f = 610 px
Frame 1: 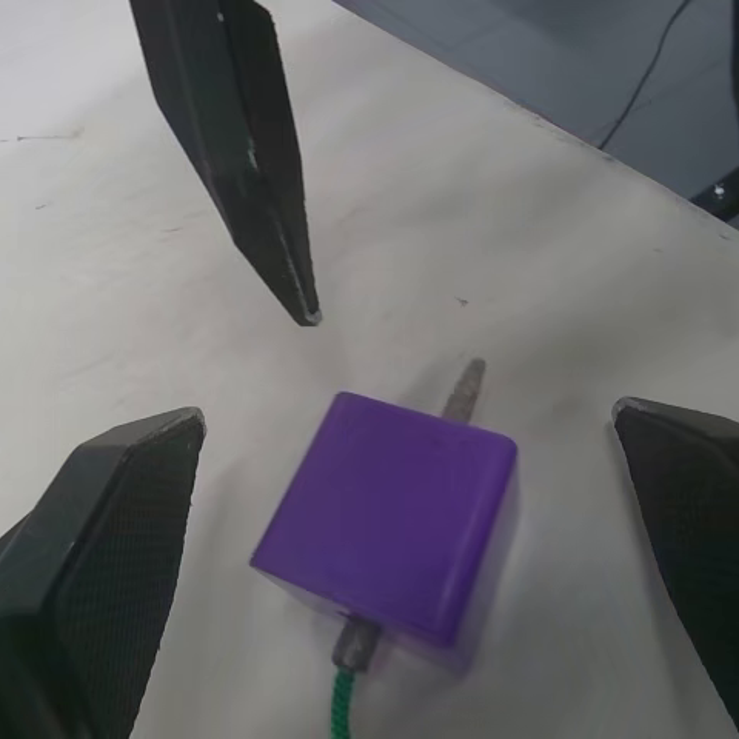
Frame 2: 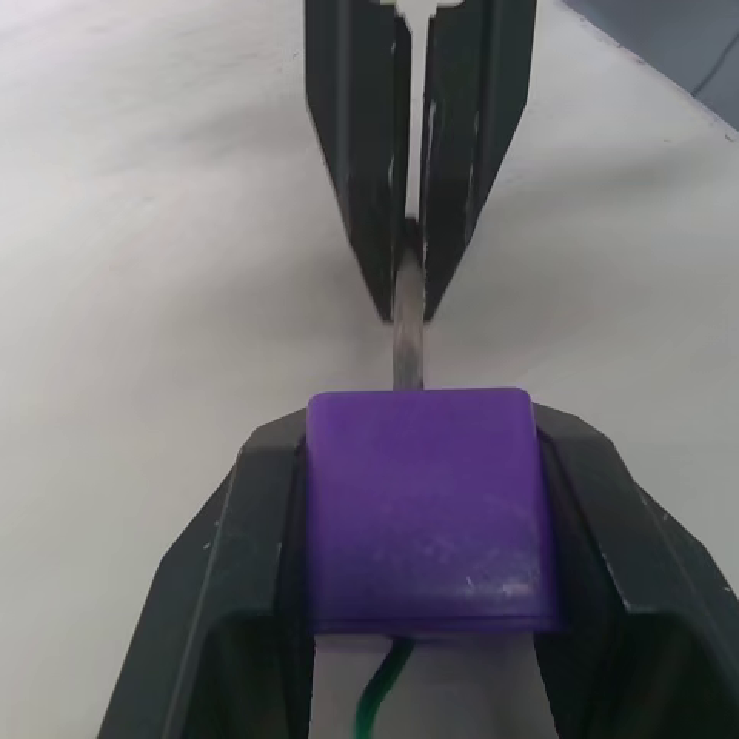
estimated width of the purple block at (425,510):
1.1 in.
